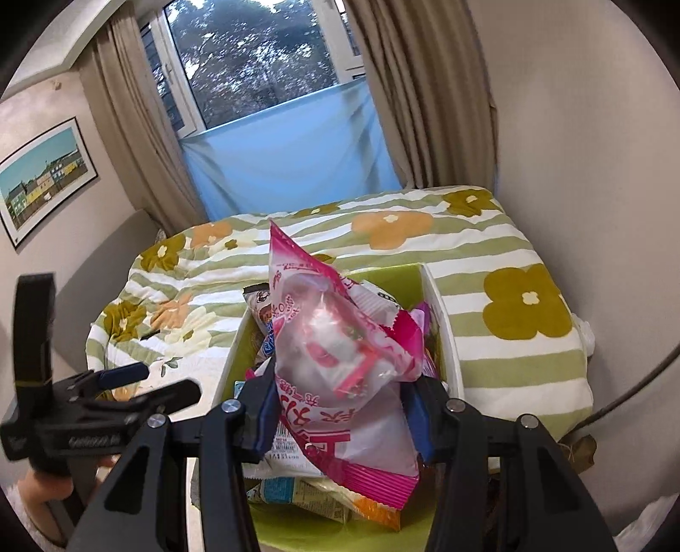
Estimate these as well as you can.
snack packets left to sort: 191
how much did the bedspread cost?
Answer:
Can't tell the price from a photo.
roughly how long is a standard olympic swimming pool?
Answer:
50 metres
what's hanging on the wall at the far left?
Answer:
a framed picture of buildings
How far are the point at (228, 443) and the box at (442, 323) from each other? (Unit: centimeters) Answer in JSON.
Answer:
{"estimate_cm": 19.5}
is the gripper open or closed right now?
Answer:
open, fingers apart
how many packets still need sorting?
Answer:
191 packets
